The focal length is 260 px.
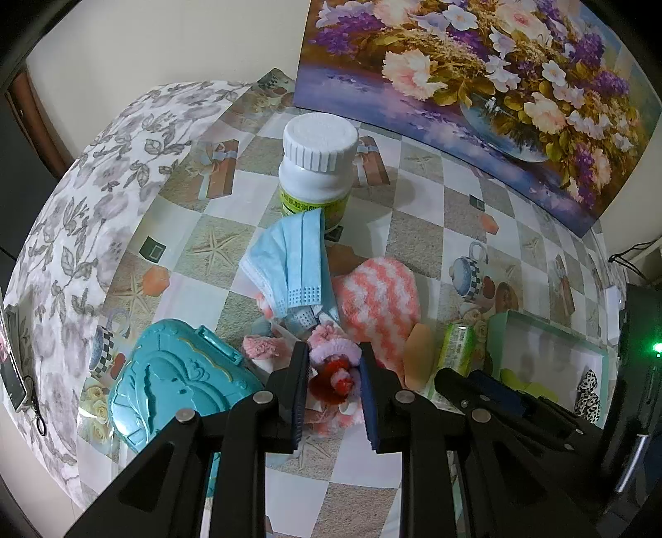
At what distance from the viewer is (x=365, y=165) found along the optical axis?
27.9 cm

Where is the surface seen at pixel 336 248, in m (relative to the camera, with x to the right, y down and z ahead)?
(0.006, -0.033, 0.235)

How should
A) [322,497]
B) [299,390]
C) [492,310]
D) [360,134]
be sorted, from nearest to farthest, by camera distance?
[299,390] < [322,497] < [492,310] < [360,134]

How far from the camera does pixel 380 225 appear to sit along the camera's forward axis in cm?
25.1

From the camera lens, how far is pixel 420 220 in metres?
0.259

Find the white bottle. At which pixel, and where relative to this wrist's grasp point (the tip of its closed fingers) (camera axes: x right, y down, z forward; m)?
[317, 166], offset (-0.008, -0.111, 0.021)

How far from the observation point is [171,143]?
0.266 m

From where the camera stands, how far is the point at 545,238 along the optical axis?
0.939 ft

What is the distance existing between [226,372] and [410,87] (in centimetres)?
37.2

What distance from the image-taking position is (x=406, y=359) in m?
0.176

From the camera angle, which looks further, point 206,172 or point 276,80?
point 276,80

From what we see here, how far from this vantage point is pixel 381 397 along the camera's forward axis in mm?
79

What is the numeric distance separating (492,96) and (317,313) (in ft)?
1.186

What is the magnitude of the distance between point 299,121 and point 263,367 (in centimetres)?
15.9

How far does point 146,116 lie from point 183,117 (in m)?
0.101

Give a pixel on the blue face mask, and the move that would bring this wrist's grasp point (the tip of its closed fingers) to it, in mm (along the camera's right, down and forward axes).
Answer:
[292,261], offset (-24, -50, 35)

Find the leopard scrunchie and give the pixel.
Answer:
[588, 393]

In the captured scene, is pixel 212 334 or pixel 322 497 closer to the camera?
pixel 212 334

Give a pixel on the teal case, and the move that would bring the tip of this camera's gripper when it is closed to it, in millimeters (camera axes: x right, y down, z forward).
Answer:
(174, 385), offset (-73, 13, -33)

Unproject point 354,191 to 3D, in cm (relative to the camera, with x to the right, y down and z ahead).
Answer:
(2.7, -10.0, 26.2)

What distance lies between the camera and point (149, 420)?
8.7 centimetres
